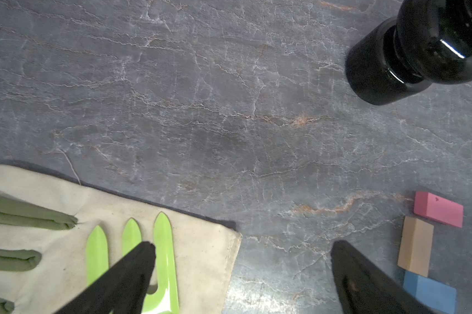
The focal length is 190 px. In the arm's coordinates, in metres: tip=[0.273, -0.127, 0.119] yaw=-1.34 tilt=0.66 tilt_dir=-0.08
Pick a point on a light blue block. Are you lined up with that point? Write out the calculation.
Light blue block: at (430, 290)
Spot straight below the gripper: (216, 212)
Gap right in the picture ≈ 0.250 m
Gap up in the picture ≈ -0.091 m
Picture right, in the arm's axes = (cos(yaw), sin(yaw)) = (cos(-1.34), sin(-1.34)) = (0.229, -0.973)
Picture up, in the arm's axes = (-sin(yaw), cos(yaw)) = (0.973, 0.229)
Move = gap right · picture right + gap up · picture up = 0.250 · (0.229, -0.973) + (-0.091) · (0.973, 0.229) = (-0.031, -0.264) m
New position = tip + move = (0.273, -0.127) + (-0.031, -0.264) = (0.242, -0.391) m
Length of the move = √((-0.031)² + (-0.264)²) = 0.266 m
Lined up (within 0.02 m)? 0.266 ≥ 0.02, so no
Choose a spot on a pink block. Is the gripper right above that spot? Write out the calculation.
Pink block: at (438, 209)
Spot straight below the gripper: (216, 212)
Gap right in the picture ≈ 0.279 m
Gap up in the picture ≈ -0.004 m
Picture right, in the arm's axes = (cos(yaw), sin(yaw)) = (cos(-1.34), sin(-1.34)) = (0.229, -0.973)
Picture up, in the arm's axes = (-sin(yaw), cos(yaw)) = (0.973, 0.229)
Move = gap right · picture right + gap up · picture up = 0.279 · (0.229, -0.973) + (-0.004) · (0.973, 0.229) = (0.060, -0.272) m
New position = tip + move = (0.273, -0.127) + (0.060, -0.272) = (0.333, -0.399) m
Length of the move = √(0.060² + (-0.272)²) = 0.279 m
Lined up (within 0.02 m)? 0.279 ≥ 0.02, so no
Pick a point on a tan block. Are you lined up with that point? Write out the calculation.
Tan block: at (415, 246)
Spot straight below the gripper: (216, 212)
Gap right in the picture ≈ 0.235 m
Gap up in the picture ≈ -0.044 m
Picture right, in the arm's axes = (cos(yaw), sin(yaw)) = (cos(-1.34), sin(-1.34)) = (0.229, -0.973)
Picture up, in the arm's axes = (-sin(yaw), cos(yaw)) = (0.973, 0.229)
Move = gap right · picture right + gap up · picture up = 0.235 · (0.229, -0.973) + (-0.044) · (0.973, 0.229) = (0.011, -0.239) m
New position = tip + move = (0.273, -0.127) + (0.011, -0.239) = (0.284, -0.366) m
Length of the move = √(0.011² + (-0.239)²) = 0.239 m
Lined up (within 0.02 m)? 0.239 ≥ 0.02, so no
